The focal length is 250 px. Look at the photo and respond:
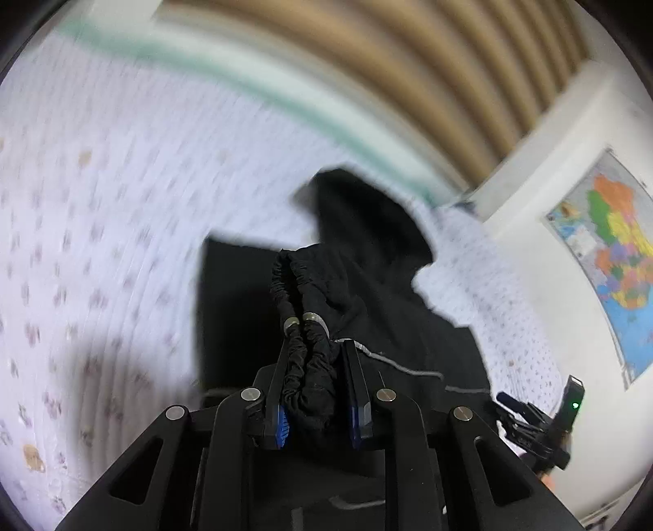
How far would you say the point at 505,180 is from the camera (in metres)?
0.873

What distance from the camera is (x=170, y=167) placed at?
26.9cm

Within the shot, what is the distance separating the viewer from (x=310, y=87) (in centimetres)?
60.5

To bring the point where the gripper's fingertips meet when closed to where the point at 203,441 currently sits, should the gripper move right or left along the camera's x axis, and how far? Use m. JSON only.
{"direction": "left", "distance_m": 0.036}

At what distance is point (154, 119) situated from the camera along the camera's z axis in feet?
0.964

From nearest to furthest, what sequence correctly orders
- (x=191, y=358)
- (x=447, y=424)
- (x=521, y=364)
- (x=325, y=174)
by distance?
1. (x=447, y=424)
2. (x=191, y=358)
3. (x=325, y=174)
4. (x=521, y=364)

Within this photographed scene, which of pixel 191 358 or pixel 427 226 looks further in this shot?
pixel 427 226

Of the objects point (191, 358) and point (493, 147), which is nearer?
point (191, 358)

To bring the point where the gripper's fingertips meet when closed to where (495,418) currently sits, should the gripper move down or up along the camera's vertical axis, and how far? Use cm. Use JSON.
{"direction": "down", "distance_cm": 17.2}

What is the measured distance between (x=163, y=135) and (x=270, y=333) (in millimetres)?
341

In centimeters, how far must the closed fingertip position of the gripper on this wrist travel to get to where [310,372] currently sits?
3.8

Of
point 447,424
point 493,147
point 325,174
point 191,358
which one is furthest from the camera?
point 493,147

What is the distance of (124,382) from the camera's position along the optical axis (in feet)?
0.405

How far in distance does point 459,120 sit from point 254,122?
730mm

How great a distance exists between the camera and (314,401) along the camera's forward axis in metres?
0.084

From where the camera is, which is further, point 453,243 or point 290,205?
point 453,243

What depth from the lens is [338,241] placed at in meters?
0.376

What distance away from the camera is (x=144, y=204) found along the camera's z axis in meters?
0.218

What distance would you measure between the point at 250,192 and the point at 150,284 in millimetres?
219

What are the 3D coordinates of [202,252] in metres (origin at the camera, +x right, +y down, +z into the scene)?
(-0.118, -0.028, 0.236)

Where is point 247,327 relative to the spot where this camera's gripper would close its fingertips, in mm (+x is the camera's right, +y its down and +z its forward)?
(-57, 3, 63)

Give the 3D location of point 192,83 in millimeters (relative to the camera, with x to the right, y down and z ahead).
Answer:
(-304, -467, 413)

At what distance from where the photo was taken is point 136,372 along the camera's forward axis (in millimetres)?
134

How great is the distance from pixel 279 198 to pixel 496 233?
1091 mm

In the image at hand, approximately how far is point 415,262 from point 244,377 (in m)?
0.389

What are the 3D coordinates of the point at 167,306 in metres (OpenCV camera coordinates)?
(-0.125, 0.022, 0.181)

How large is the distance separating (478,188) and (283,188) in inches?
39.15
